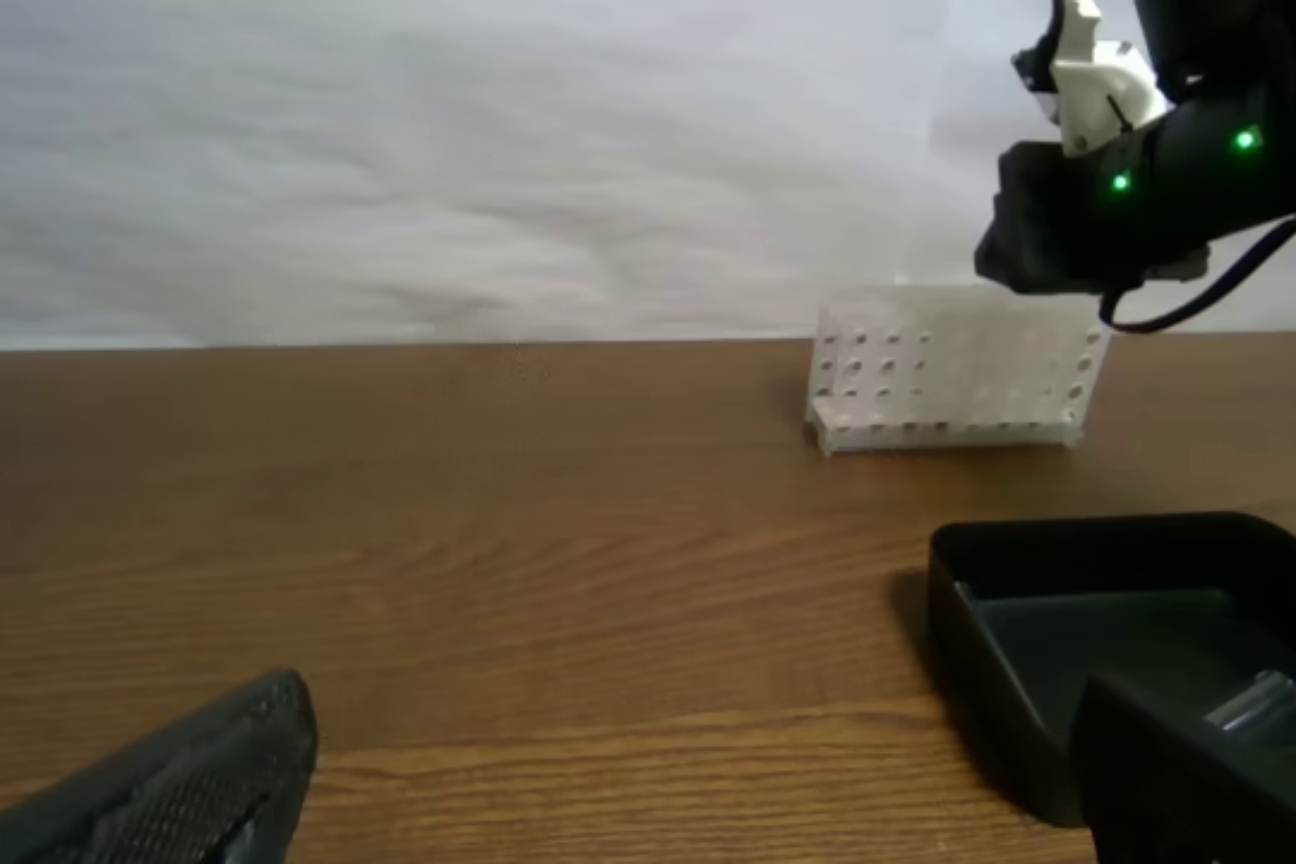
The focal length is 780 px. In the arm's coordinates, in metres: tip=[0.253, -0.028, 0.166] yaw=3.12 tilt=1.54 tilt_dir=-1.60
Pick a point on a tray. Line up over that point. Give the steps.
Tray: pixel (990, 649)
Going straight down, the gripper lands: below the image
Gap right in the image ≈ 0.114 m
Gap up in the image ≈ 0.166 m
Image right, in the arm's axes = (cos(yaw), sin(yaw)) = (cos(3.12), sin(3.12)) = (-1.000, 0.022)
Image up, in the arm's axes = (-sin(yaw), cos(yaw)) = (-0.022, -1.000)
Move = gap right × image right + gap up × image up = 0.114 × (-1.000, 0.022) + 0.166 × (-0.022, -1.000) = (-0.118, -0.163) m
Goal = tip + move = (0.253, -0.028) + (-0.118, -0.163) = (0.135, -0.191) m
Length of the move = √((-0.118)² + (-0.163)²) = 0.201 m
Lined up before the move (within 0.02 m)? 0.201 ≥ 0.02, so no
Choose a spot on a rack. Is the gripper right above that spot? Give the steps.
Rack: pixel (956, 380)
Going straight down, the gripper lands: below the image
Gap right in the image ≈ 0.151 m
Gap up in the image ≈ 0.388 m
Image right, in the arm's axes = (cos(yaw), sin(yaw)) = (cos(3.12), sin(3.12)) = (-1.000, 0.022)
Image up, in the arm's axes = (-sin(yaw), cos(yaw)) = (-0.022, -1.000)
Move = gap right × image right + gap up × image up = 0.151 × (-1.000, 0.022) + 0.388 × (-0.022, -1.000) = (-0.160, -0.385) m
Goal = tip + move = (0.253, -0.028) + (-0.160, -0.385) = (0.093, -0.413) m
Length of the move = √((-0.160)² + (-0.385)²) = 0.417 m
Lined up (within 0.02 m)? 0.417 ≥ 0.02, so no
